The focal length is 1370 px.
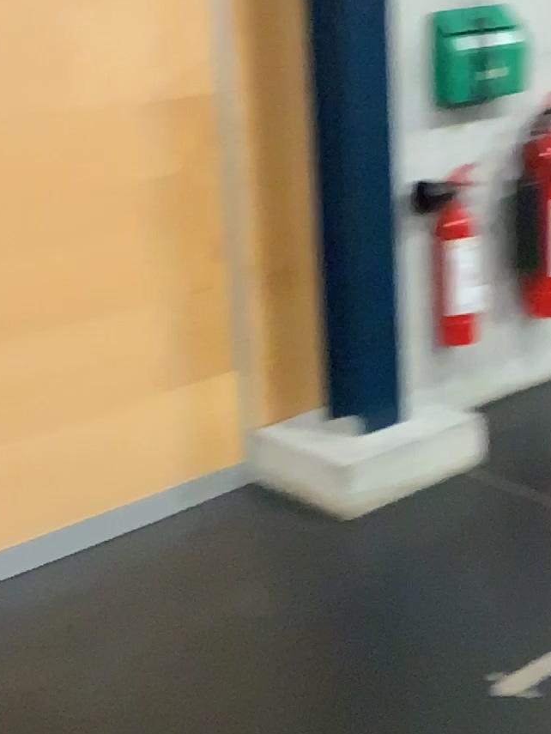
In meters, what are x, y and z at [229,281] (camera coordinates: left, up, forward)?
(0.12, 0.22, 3.56)

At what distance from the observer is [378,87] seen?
3607mm

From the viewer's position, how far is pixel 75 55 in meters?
3.18

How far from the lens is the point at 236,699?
2744mm

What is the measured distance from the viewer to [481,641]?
2878 millimetres

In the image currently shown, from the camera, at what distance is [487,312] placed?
13.6ft

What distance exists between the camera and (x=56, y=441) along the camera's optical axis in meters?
3.37

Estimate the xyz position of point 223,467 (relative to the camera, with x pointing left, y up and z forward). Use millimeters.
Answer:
(138, -268, 3731)

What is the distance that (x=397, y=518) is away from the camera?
11.5ft

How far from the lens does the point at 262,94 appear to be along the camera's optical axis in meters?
3.41

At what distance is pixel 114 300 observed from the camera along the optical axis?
3389 mm
